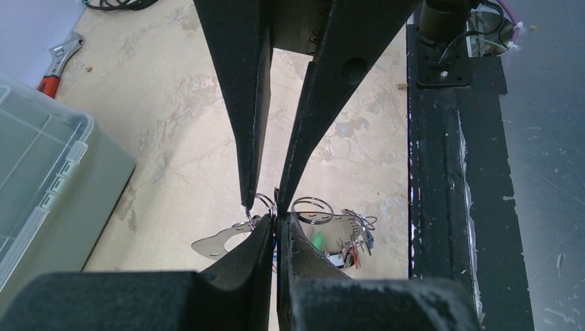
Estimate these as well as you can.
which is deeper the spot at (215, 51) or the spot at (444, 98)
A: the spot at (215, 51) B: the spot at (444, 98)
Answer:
B: the spot at (444, 98)
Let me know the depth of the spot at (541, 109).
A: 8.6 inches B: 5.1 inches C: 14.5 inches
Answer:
C: 14.5 inches
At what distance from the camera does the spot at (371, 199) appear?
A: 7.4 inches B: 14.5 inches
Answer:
B: 14.5 inches
